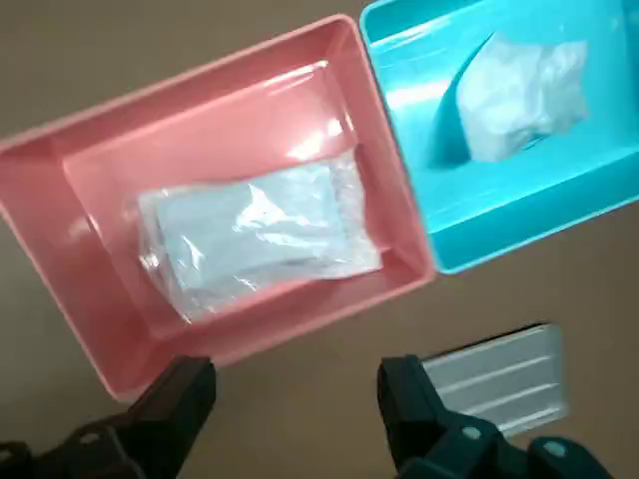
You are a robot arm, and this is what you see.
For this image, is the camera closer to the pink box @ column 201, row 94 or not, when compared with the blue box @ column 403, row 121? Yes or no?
yes
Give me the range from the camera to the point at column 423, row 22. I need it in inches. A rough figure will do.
Somewhere near 16 in.
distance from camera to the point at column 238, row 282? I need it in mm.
It's about 407 mm away.
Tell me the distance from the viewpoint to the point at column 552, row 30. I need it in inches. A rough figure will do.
The point at column 552, row 30 sits about 16 in away.
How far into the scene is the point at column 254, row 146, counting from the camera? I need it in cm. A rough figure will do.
41 cm or so.
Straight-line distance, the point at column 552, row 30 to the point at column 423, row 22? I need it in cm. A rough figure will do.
It comes to 15 cm.
